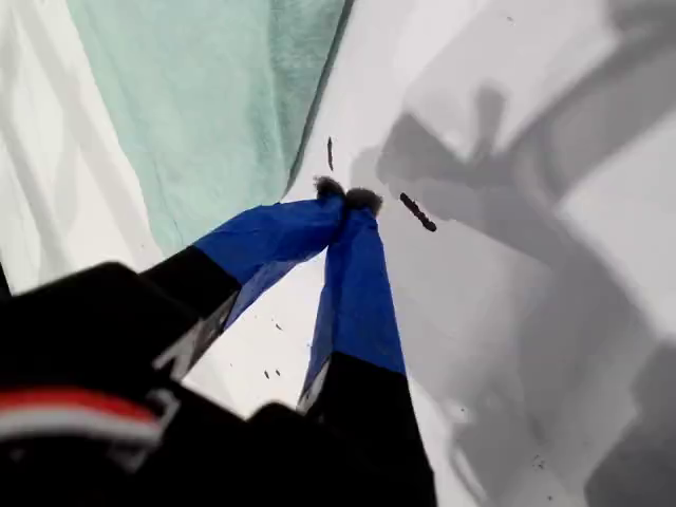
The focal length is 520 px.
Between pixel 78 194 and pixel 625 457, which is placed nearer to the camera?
pixel 625 457

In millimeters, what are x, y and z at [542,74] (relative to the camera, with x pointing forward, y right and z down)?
(159, 63, -55)

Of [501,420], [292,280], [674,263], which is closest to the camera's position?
[674,263]

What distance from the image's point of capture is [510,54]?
0.17 metres

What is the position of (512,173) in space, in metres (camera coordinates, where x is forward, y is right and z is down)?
(0.171, 0.059, -0.026)

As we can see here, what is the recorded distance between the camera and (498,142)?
0.568ft

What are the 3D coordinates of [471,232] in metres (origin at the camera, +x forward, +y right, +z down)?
(0.186, 0.049, -0.007)

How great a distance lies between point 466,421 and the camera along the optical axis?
8.05 inches

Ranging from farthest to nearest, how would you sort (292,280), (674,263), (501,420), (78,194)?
(78,194)
(292,280)
(501,420)
(674,263)

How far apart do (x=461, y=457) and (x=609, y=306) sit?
90 millimetres

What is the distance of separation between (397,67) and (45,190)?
421mm

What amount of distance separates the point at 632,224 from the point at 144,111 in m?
0.27

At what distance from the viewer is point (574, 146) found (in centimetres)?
15.7

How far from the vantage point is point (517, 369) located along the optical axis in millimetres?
184

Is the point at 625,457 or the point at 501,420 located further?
the point at 501,420

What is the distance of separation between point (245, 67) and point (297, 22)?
0.05 metres

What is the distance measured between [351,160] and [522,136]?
0.247 feet

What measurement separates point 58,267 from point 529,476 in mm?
475

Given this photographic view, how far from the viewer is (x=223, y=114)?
26.4 cm

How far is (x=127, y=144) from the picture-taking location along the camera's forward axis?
1.145ft

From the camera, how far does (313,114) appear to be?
0.23m

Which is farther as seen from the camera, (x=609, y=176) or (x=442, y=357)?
(x=442, y=357)

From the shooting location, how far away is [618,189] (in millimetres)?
150
